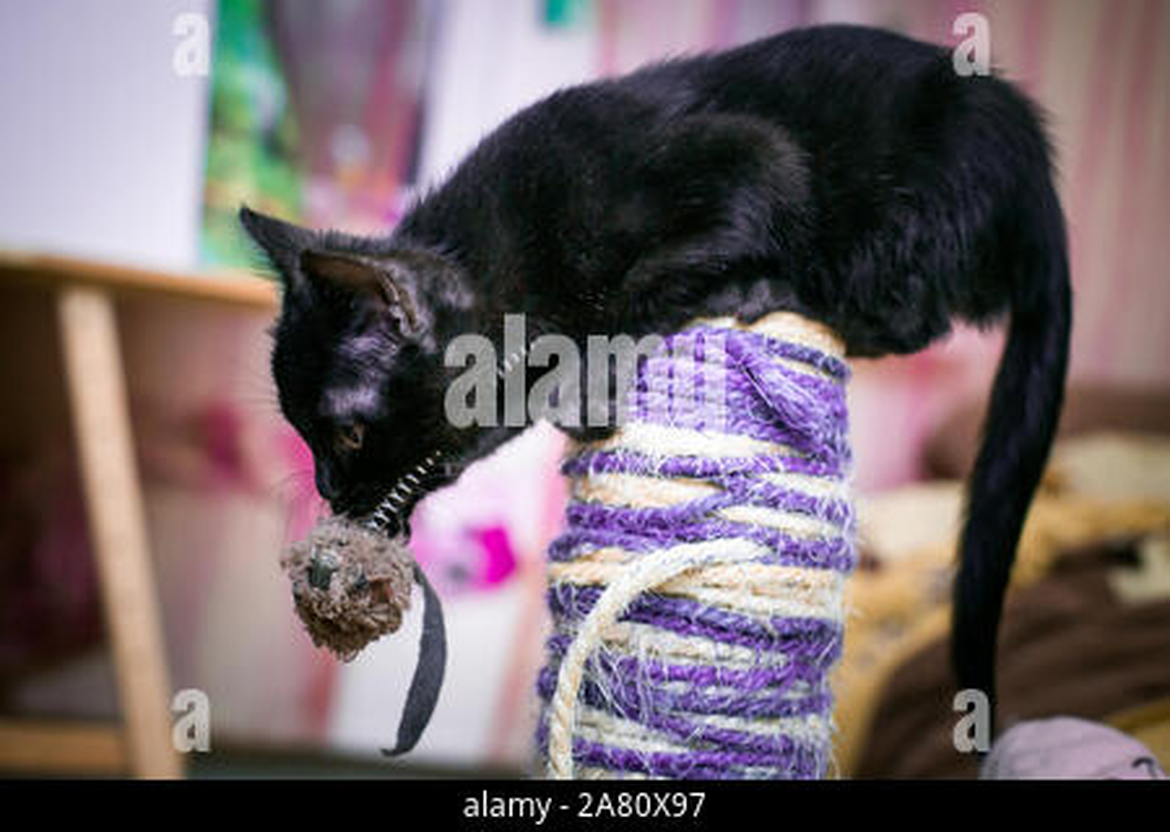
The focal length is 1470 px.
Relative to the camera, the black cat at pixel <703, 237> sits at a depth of 0.500 metres.
